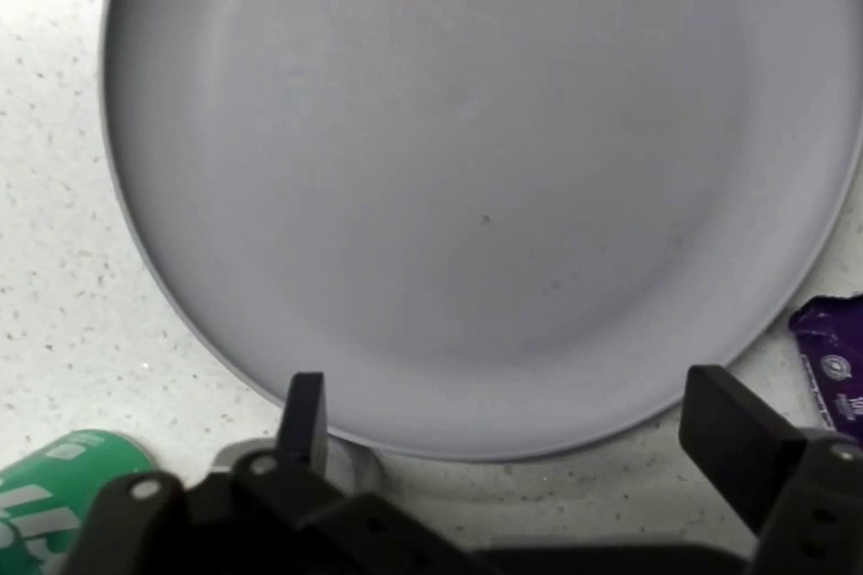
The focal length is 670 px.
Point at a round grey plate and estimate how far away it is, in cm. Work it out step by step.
Location: (485, 201)
Opposite edges: (132, 230), (829, 230)
Apparent size = 829 - 132 = 697 px
Physical size ≈ 24.9 cm
Distance = focal length × physical size / apparent size = 670 × 24.9 / 697 = 23.9 cm
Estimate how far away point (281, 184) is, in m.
0.253
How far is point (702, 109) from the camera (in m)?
0.236
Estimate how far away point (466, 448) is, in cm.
25.2
